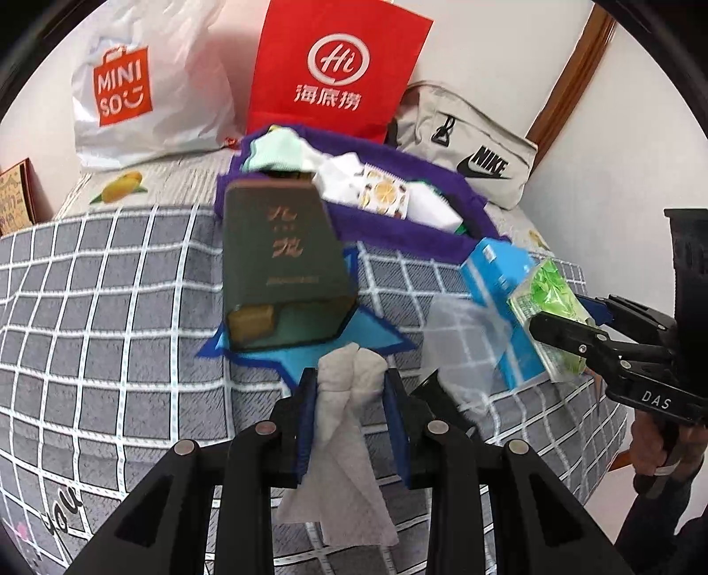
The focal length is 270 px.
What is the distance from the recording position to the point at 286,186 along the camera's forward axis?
196mm

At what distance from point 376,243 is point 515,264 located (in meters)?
0.153

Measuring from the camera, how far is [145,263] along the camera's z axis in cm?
18.0

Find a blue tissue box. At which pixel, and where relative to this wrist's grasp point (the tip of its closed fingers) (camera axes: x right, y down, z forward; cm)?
(496,283), offset (15.1, -5.9, 11.9)

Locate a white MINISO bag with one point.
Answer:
[147,93]

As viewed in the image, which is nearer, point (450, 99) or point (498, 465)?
point (498, 465)

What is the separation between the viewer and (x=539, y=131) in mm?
497

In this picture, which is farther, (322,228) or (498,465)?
(322,228)

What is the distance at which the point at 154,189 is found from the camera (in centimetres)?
23.7

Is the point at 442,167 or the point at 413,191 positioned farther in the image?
the point at 442,167

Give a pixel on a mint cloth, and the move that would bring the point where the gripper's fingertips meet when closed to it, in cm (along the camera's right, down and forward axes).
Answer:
(275, 152), offset (-7.4, -19.0, 10.3)

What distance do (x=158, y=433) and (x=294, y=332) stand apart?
0.116 m

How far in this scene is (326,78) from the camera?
282 millimetres

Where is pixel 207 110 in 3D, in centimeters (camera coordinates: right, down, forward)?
(-18.3, -25.4, 24.6)

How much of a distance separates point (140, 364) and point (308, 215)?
0.530 feet

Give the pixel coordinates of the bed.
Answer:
(111,288)

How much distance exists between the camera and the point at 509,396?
221 millimetres

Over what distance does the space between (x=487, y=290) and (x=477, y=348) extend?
0.065 m

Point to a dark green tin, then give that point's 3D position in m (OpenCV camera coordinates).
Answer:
[283,265], at (-0.038, -0.024, 0.153)

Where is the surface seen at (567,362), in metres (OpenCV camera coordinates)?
(0.141, 0.035, 0.131)

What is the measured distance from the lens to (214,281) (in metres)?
0.197

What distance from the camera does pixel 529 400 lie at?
0.226 m

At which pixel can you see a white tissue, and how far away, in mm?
(343,447), 101 mm
